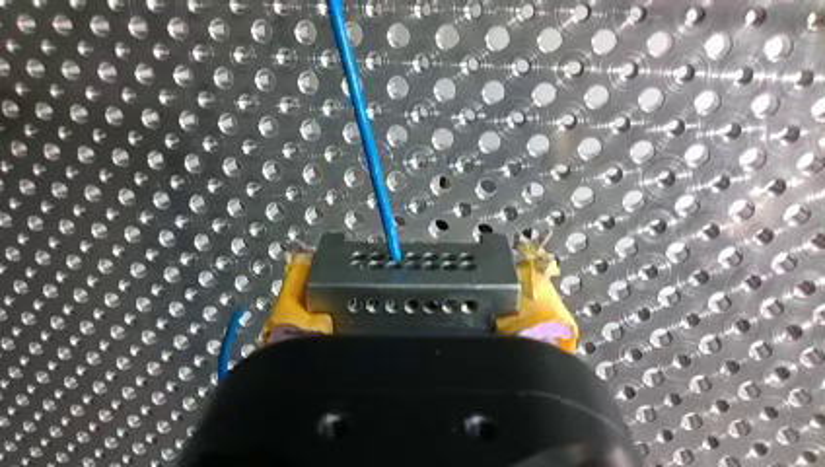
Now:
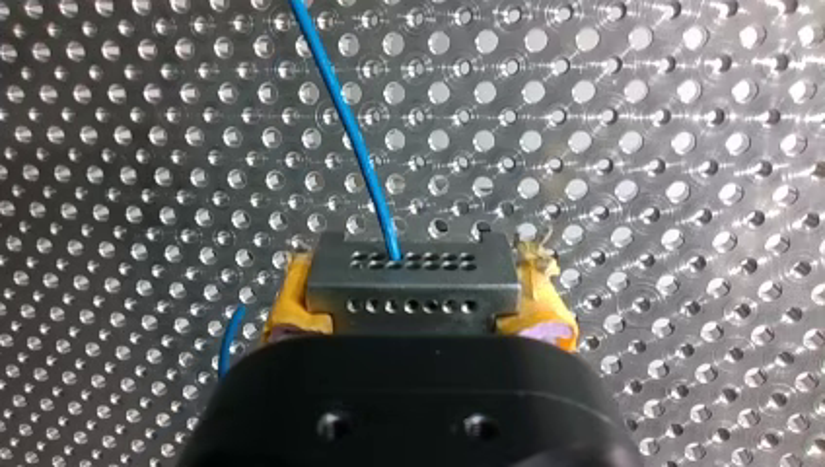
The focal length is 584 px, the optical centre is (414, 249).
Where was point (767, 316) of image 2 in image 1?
[767, 332]
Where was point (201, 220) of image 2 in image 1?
[195, 207]
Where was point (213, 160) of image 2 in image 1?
[207, 146]
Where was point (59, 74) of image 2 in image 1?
[46, 49]
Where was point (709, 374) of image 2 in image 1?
[703, 385]
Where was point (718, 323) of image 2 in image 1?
[717, 336]
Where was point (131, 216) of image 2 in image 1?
[123, 199]
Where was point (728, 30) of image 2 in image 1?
[753, 40]
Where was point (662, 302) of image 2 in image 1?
[662, 313]
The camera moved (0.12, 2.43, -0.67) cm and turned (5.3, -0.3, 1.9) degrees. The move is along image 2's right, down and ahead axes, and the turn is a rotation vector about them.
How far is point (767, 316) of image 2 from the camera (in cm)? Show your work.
In image 1: (767, 332)
Lens distortion: small
With the camera's turn undone = (767, 332) rotated by (-5.3, 0.3, -1.9) degrees = (781, 376)
Shift in y = 376 - 316 = 60 px
Pixels from centre = 376 - 249 = 127 px
Depth = (focal length * move down - pixels from centre * move ahead) / shift = (584 * 2.43 - 127 * (-0.67)) / 60 = (1419.12 - (-85.09)) / 60 = 1504.21 / 60 = 25.1 cm
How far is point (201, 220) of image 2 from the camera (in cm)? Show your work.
In image 1: (195, 207)
Lens distortion: small
With the camera's turn undone = (195, 207) rotated by (-5.3, 0.3, -1.9) degrees = (198, 268)
Shift in y = 268 - 220 = 48 px
Pixels from centre = 268 - 249 = 19 px
Depth = (focal length * move down - pixels from centre * move ahead) / shift = (584 * 2.43 - 19 * (-0.67)) / 48 = (1419.12 - (-12.73)) / 48 = 1431.85 / 48 = 29.8 cm
